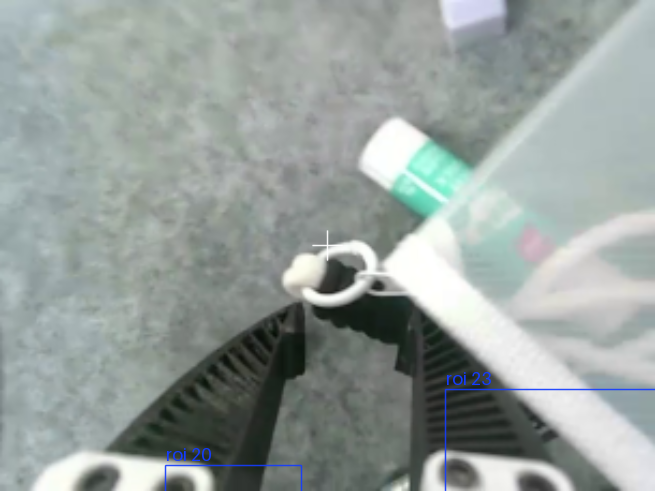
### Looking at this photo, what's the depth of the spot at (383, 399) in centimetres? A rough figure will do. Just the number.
16

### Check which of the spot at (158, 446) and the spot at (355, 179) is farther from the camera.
spot at (355, 179)

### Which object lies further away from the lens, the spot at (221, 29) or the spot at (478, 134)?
spot at (221, 29)

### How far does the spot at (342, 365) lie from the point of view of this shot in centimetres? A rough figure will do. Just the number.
16

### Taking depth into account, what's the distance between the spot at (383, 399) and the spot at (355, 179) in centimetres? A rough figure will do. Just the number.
8

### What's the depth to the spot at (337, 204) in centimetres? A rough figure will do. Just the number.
17

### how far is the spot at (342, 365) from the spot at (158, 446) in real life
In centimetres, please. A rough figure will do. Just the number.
9

